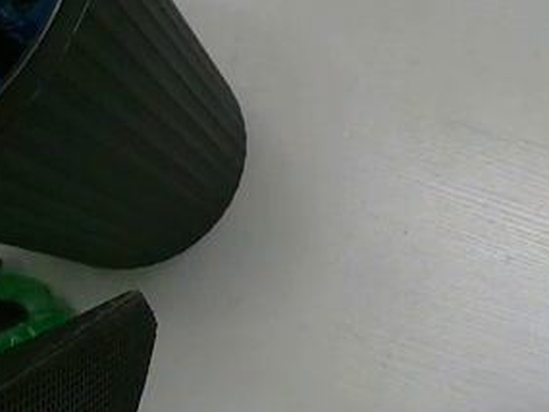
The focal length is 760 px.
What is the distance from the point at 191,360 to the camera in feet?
1.86

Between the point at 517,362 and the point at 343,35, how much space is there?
29.0cm

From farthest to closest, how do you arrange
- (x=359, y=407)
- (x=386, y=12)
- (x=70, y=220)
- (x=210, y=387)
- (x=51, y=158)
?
1. (x=386, y=12)
2. (x=210, y=387)
3. (x=359, y=407)
4. (x=70, y=220)
5. (x=51, y=158)

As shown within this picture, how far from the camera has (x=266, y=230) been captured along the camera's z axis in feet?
1.90

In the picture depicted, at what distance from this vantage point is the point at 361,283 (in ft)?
1.78

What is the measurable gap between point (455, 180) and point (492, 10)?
14.1cm

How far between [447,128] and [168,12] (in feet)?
0.72

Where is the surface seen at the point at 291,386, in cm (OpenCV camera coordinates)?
(1.3, 12.8, 53.7)

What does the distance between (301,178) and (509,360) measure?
207 millimetres

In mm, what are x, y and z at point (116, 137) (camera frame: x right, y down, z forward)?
(-83, -37, 430)

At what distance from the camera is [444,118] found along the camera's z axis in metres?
0.56

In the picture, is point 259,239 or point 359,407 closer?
point 359,407

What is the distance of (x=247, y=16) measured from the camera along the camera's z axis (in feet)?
2.10

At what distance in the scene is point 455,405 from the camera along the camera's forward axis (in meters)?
0.50

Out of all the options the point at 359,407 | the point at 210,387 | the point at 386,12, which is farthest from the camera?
the point at 386,12

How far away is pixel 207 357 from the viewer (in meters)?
0.56

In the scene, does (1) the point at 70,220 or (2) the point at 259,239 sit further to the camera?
(2) the point at 259,239

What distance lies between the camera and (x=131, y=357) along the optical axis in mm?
149

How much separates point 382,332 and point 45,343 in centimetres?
42.4

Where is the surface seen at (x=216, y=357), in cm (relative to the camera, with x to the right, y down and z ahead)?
(-4.0, 11.0, 56.1)

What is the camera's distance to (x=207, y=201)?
56.1 centimetres

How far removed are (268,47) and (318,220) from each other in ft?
0.51
